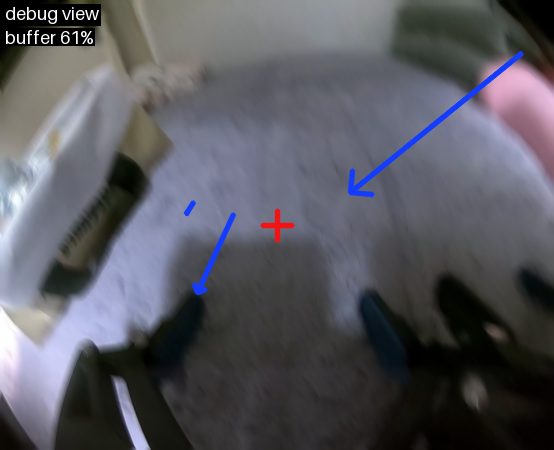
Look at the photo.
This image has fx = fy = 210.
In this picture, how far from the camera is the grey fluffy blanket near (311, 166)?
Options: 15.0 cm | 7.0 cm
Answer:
15.0 cm
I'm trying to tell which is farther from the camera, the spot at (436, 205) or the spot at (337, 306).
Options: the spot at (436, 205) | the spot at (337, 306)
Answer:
the spot at (436, 205)
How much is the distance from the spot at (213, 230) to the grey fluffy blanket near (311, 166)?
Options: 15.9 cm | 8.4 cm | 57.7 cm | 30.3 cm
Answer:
8.4 cm
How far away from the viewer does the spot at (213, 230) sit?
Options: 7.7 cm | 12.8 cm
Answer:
12.8 cm
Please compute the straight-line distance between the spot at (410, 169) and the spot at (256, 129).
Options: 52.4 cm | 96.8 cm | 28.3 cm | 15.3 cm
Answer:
15.3 cm
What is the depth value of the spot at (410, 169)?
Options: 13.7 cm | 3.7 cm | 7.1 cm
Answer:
13.7 cm
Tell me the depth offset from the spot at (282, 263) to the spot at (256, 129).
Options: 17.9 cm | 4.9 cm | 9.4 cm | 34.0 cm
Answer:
9.4 cm
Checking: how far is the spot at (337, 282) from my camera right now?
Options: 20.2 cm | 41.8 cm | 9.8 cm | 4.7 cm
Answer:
9.8 cm
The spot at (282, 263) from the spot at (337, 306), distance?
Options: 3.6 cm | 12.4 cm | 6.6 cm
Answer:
3.6 cm
